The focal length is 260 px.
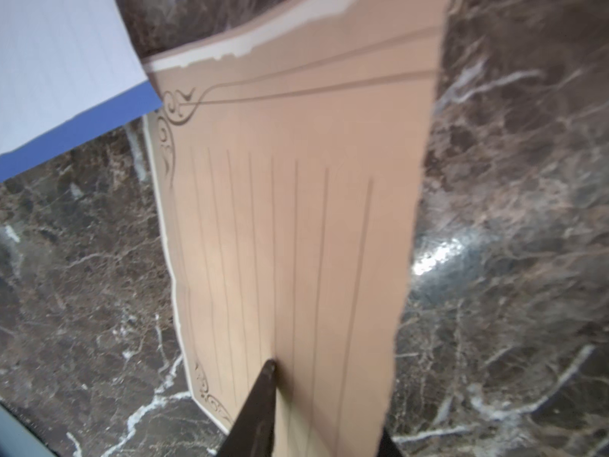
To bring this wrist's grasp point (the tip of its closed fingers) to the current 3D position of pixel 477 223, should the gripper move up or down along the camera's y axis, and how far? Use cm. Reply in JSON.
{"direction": "up", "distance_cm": 5.3}

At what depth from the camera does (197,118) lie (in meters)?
0.11

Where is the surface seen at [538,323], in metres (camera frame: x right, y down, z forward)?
(0.100, 0.038, 0.109)

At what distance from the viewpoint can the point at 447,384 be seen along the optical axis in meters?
0.13

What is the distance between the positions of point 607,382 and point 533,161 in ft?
0.33

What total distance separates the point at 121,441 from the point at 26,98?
0.807ft

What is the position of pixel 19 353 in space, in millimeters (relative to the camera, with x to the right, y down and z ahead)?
(-229, 94, 205)

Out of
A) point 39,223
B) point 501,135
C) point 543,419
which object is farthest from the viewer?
point 39,223

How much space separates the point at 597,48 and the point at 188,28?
14.0cm

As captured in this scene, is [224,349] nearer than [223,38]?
No

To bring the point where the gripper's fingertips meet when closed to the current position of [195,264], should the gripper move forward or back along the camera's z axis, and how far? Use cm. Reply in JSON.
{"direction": "forward", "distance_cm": 3.9}

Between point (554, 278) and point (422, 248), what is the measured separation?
2.04 inches

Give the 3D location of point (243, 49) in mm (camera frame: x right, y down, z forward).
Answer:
(-23, -64, 98)

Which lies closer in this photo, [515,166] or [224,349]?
[515,166]

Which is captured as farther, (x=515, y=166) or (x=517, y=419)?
(x=517, y=419)

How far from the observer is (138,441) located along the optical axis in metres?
0.21

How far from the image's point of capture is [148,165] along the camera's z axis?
0.12 m

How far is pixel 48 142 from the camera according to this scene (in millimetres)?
108

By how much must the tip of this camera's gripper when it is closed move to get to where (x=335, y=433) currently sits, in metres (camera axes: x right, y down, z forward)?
(0.013, 0.035, 0.020)

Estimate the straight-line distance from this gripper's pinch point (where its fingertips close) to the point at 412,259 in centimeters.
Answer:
6.2

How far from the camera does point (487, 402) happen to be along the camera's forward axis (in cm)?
12.7

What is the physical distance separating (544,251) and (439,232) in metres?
0.04

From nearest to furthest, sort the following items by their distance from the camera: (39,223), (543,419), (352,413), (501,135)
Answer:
(352,413) < (501,135) < (543,419) < (39,223)

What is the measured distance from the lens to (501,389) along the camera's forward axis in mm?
122

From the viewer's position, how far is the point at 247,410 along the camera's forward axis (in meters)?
0.07

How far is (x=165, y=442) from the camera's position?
0.20 metres

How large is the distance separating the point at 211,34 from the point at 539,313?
0.17 meters
